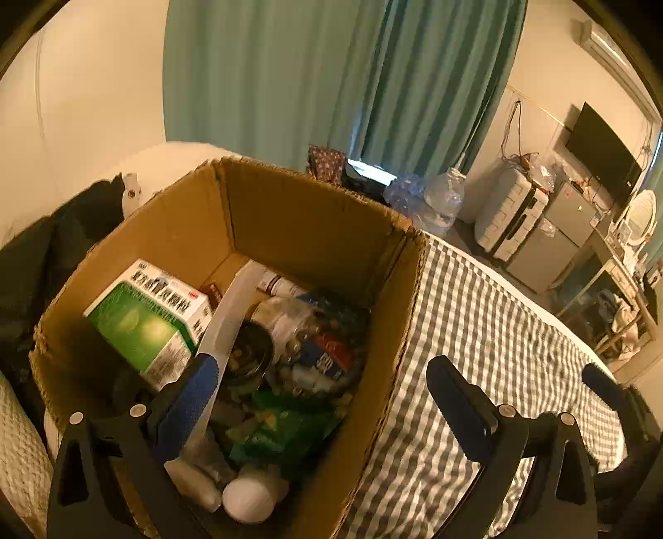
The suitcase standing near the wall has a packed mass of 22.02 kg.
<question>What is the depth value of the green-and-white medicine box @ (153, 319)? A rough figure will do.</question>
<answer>134 mm</answer>
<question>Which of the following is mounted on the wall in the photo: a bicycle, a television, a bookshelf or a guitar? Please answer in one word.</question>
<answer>Television</answer>
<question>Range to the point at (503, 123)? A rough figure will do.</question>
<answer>1106 mm</answer>
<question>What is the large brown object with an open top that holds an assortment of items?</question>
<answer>It is an open cardboard box.</answer>
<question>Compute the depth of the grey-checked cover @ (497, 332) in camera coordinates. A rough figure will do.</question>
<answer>314 mm</answer>
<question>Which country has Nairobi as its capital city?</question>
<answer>Nairobi is the capital city of Kenya.</answer>
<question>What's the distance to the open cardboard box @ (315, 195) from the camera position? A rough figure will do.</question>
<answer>203 mm</answer>
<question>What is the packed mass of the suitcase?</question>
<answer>22.02 kg</answer>
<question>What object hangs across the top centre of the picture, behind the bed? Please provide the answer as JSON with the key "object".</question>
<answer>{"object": "curtain"}</answer>
